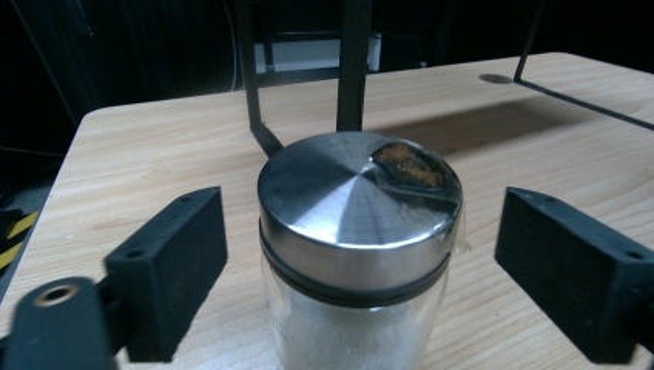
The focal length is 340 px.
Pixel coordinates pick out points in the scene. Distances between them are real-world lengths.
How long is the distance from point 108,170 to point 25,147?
107.5 centimetres

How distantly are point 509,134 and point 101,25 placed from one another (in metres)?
2.028

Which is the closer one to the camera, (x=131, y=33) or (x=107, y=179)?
(x=107, y=179)

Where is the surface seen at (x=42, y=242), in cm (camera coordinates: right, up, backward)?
(-16.3, -3.3, -19.0)

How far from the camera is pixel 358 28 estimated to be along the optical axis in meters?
0.118

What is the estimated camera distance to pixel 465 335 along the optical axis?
0.159 metres

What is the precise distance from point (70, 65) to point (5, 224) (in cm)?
48.6

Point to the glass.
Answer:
(358, 258)

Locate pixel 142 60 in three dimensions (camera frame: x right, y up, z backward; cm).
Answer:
(-100.6, 68.0, -181.4)

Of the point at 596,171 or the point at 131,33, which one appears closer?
the point at 596,171

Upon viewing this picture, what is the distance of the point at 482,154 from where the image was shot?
0.294m

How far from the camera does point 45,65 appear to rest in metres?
0.910

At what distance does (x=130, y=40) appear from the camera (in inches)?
69.05

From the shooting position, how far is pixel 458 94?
1.333 feet

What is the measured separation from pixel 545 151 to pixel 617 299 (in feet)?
0.930

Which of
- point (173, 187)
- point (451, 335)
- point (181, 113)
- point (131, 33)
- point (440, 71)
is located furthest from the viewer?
point (131, 33)

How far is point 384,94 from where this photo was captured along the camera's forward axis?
403 millimetres

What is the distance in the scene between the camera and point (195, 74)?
1.920 m
